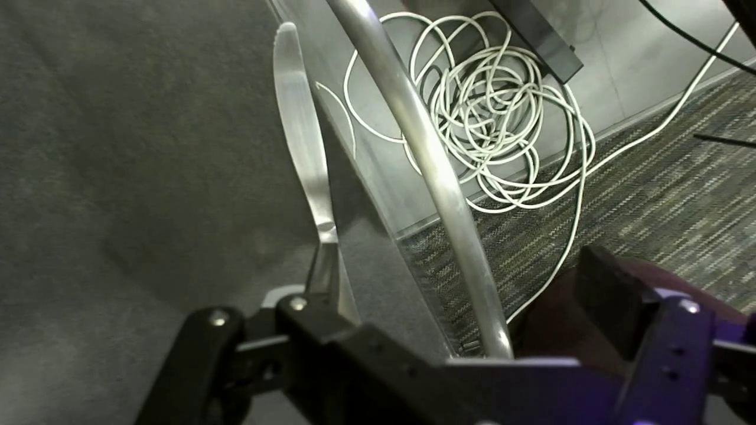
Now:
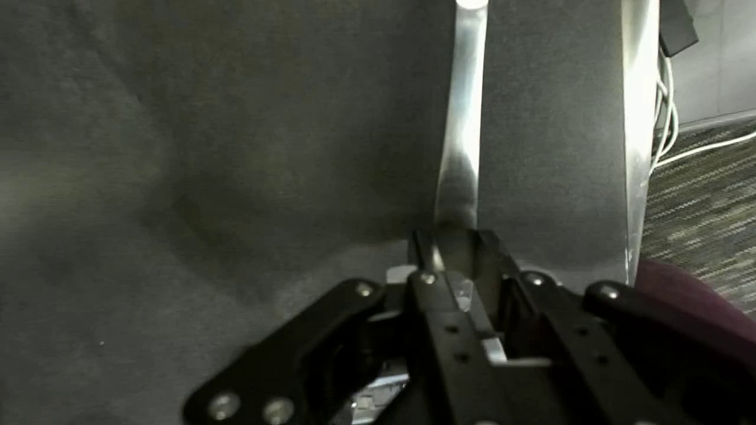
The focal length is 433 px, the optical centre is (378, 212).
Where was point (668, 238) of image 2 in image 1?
[620, 234]
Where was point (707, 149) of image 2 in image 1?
[627, 149]
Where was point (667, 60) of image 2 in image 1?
[565, 86]
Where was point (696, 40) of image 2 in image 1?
[581, 65]
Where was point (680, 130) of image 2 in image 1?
[597, 138]
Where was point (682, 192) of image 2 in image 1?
[617, 191]
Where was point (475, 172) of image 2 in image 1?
hidden
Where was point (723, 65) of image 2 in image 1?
[614, 77]
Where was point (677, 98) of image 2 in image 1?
[584, 112]
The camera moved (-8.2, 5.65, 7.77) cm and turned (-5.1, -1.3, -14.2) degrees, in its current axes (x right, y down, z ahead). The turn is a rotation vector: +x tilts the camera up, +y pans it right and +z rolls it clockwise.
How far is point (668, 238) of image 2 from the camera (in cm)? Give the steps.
Match in image 1: (620, 234)
Lens distortion: small
Without the rotation = (620, 234) rotated by (5.1, 1.3, 14.2) degrees = (623, 256)
Shift in x = 623 - 668 = -45 px
Pixels from centre = 623 - 378 = 245 px
Depth = (focal length * move right - pixels from centre * move ahead) / shift = (433 * (-8.2) - 245 * 7.77) / (-45) = (-3550.6 - 1903.65) / (-45) = -5454.25 / (-45) = 121.2 cm
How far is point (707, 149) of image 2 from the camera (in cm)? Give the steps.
Match in image 1: (627, 149)
Lens distortion: small
Without the rotation = (627, 149) rotated by (5.1, 1.3, 14.2) degrees = (656, 175)
Shift in x = 656 - 707 = -51 px
Pixels from centre = 656 - 378 = 278 px
Depth = (focal length * move right - pixels from centre * move ahead) / shift = (433 * (-8.2) - 278 * 7.77) / (-51) = (-3550.6 - 2160.06) / (-51) = -5710.66 / (-51) = 112.0 cm
